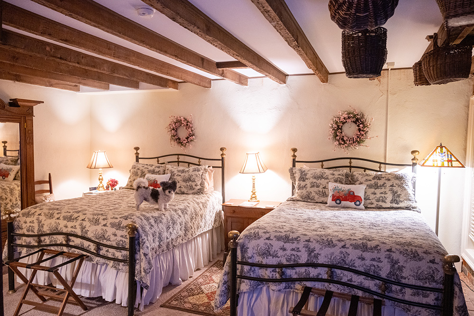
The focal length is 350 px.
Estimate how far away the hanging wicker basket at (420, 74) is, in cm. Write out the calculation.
Edges: (419, 60), (429, 85)
Real size: about 22.7 cm
Size in the image = sqrt((429 - 419)^2 + (85 - 60)^2) = 27 px
Depth = focal length * real size / size in the image = 350 * 22.7 / 27 = 294.3 cm
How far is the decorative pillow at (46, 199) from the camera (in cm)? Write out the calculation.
Edges: (35, 199), (54, 197)
Real size: about 27.9 cm
Size in the image = sqrt((54 - 35)^2 + (199 - 197)^2) = 19 px
Depth = focal length * real size / size in the image = 350 * 27.9 / 19 = 513.9 cm
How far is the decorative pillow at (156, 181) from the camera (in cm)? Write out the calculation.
Edges: (144, 177), (170, 177)
Real size: about 33.4 cm
Size in the image = 170 - 144 = 26 px
Depth = focal length * real size / size in the image = 350 * 33.4 / 26 = 449.6 cm
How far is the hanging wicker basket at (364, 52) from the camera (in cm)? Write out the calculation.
Edges: (365, 29), (365, 77)
Real size: about 32.0 cm
Size in the image = 77 - 29 = 48 px
Depth = focal length * real size / size in the image = 350 * 32.0 / 48 = 233.3 cm
